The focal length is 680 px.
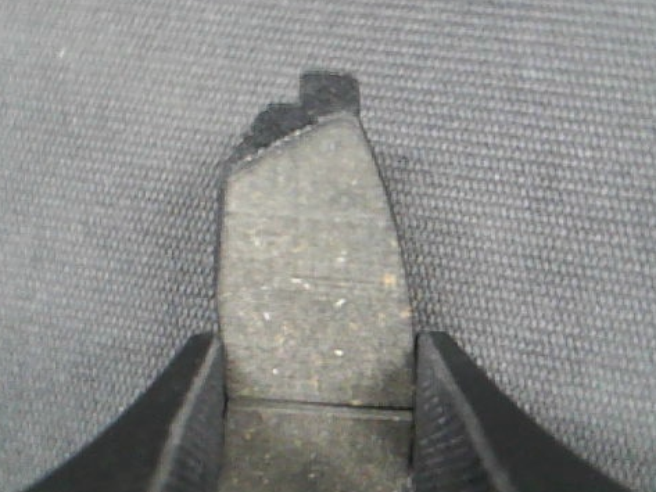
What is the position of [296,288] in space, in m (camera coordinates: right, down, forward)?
(-0.005, 0.007, 0.118)

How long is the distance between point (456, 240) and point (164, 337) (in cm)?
7.0

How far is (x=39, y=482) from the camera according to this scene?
0.07 meters

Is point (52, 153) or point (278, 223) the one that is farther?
point (52, 153)

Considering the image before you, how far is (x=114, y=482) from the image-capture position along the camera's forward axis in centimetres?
7.4

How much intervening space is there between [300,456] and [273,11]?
3.80 inches

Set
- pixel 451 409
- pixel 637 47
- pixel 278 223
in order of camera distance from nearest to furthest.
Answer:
pixel 451 409
pixel 278 223
pixel 637 47

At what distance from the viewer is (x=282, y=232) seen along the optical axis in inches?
4.59

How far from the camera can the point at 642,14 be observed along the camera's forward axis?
14.5 centimetres

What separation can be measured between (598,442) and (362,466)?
0.06 meters

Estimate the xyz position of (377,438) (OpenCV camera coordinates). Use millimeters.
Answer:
(9, 33, 121)

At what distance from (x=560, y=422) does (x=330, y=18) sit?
0.10 metres

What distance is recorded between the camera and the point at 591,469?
0.08 meters

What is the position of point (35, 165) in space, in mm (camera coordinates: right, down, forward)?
(-70, -19, 163)

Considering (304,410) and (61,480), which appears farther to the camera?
(304,410)

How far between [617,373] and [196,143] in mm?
104

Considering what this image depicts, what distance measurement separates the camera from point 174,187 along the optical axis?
158mm

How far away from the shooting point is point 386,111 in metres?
0.15

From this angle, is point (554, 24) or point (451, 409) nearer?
point (451, 409)

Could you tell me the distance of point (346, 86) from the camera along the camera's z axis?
0.12 metres

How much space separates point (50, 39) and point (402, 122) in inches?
3.40

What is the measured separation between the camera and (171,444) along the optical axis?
0.274 ft

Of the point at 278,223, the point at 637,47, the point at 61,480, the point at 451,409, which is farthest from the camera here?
the point at 637,47
